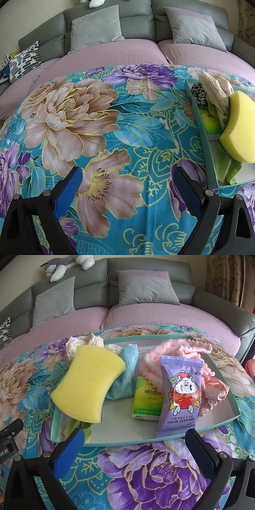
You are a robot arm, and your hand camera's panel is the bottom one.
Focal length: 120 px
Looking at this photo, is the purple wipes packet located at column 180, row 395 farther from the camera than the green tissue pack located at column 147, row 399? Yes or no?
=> No
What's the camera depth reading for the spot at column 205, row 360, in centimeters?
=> Approx. 22.1 centimeters
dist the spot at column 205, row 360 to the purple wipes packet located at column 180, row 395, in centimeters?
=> Approx. 16.0 centimeters
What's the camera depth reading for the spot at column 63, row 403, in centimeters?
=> Approx. 13.5 centimeters
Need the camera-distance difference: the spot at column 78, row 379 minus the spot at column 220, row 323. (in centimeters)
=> Approx. -34.1 centimeters
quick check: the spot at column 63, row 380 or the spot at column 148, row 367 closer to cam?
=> The spot at column 63, row 380
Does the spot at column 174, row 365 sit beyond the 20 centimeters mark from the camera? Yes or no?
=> No
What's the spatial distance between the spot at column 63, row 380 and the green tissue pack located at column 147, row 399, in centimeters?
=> Approx. 11.5 centimeters
